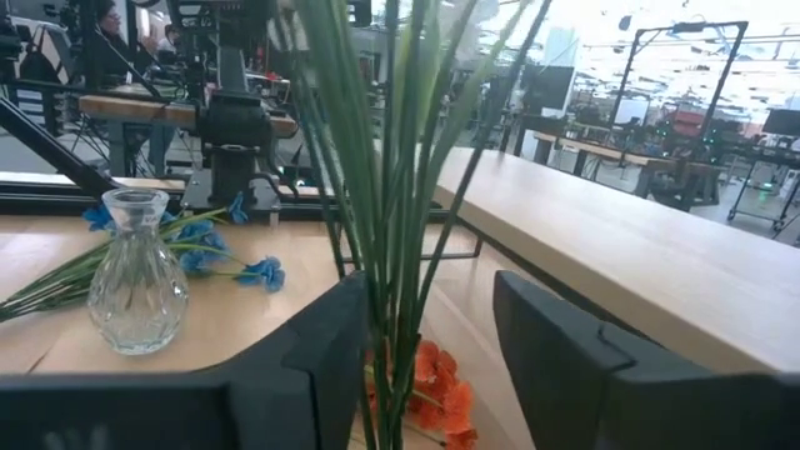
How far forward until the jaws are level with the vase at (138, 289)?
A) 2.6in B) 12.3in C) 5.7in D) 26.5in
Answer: C
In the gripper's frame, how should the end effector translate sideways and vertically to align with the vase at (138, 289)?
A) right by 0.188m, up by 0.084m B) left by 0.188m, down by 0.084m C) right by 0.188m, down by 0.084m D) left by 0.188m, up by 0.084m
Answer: B
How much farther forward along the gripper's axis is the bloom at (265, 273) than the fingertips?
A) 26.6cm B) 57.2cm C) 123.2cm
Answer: A
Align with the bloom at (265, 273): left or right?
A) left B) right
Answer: A
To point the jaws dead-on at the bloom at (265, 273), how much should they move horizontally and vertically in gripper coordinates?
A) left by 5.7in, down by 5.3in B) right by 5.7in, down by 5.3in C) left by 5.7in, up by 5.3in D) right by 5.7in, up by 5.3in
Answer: A
